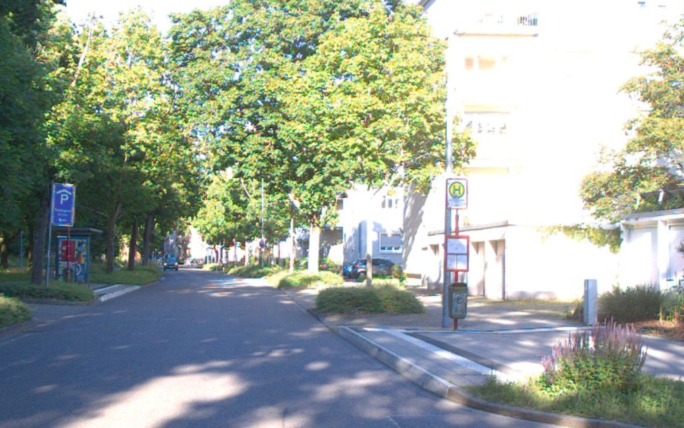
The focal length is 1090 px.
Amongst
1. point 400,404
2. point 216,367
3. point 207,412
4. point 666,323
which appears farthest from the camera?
point 666,323

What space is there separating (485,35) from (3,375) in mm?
44542

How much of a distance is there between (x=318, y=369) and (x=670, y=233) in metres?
20.3

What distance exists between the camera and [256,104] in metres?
50.4

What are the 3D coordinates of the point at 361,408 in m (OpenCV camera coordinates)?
(0.20, 1.89, 11.11)

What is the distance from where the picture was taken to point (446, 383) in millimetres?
12608

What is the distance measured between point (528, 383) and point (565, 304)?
19.4m

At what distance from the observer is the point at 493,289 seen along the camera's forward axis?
38.1 m

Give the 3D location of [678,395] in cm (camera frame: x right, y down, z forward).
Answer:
(331, 171, 1092)

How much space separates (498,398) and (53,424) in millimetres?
4701

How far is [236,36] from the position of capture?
53199 mm

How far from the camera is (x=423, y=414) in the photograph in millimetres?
10833

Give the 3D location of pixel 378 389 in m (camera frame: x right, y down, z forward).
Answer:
(0.42, 1.97, 12.82)

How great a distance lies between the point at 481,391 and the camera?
11918 mm

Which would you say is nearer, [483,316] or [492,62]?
[483,316]

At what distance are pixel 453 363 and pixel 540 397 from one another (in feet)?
10.3

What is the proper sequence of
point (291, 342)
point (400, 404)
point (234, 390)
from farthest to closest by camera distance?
point (291, 342)
point (234, 390)
point (400, 404)

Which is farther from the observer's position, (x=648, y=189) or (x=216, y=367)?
(x=648, y=189)

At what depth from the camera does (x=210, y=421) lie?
32.5ft

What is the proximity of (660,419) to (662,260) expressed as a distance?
23.3m

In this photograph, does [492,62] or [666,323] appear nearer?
[666,323]

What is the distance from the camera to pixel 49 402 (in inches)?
439

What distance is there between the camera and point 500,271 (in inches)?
1486
